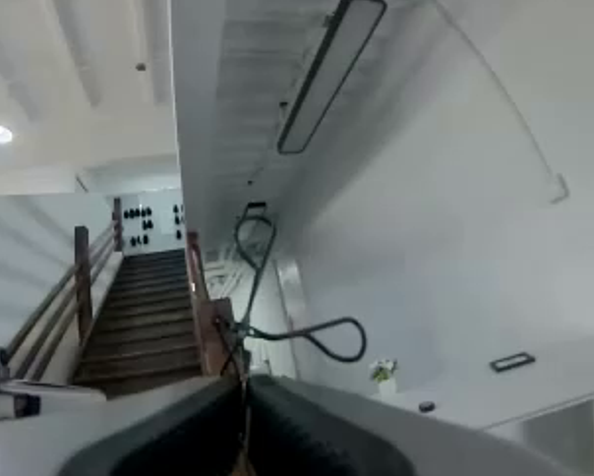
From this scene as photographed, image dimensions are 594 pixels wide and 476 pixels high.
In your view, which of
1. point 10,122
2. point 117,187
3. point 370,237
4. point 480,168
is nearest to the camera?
point 480,168

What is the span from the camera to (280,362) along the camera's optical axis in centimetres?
490.5

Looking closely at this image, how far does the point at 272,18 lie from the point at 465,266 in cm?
170.7

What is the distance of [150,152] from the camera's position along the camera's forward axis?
5.433m

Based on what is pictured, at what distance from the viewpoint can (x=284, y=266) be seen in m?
4.326

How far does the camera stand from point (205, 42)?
1176 mm

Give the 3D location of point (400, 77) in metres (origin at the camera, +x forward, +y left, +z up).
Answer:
(1.752, -0.687, 1.017)

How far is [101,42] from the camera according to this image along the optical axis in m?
3.638

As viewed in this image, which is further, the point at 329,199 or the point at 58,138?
the point at 58,138

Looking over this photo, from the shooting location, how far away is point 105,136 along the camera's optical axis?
16.337ft

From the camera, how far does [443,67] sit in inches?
56.87

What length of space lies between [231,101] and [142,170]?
4.736 metres

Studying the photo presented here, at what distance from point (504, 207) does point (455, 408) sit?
0.945m

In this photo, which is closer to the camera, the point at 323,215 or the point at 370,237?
the point at 370,237

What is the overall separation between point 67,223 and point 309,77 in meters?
3.119

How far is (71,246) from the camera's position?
284.2 cm

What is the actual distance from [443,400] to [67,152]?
6.610m

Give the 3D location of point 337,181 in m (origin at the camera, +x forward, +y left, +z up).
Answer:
(2.713, -0.376, 0.513)

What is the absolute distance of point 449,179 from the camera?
1.580 meters

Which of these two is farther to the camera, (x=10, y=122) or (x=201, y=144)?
(x=10, y=122)

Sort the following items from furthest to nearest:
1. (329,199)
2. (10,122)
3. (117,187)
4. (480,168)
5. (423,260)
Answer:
(117,187)
(10,122)
(329,199)
(423,260)
(480,168)

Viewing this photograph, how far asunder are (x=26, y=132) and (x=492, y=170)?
23.124 ft

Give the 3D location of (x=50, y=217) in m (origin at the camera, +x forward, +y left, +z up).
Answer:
(2.368, 2.465, 0.196)
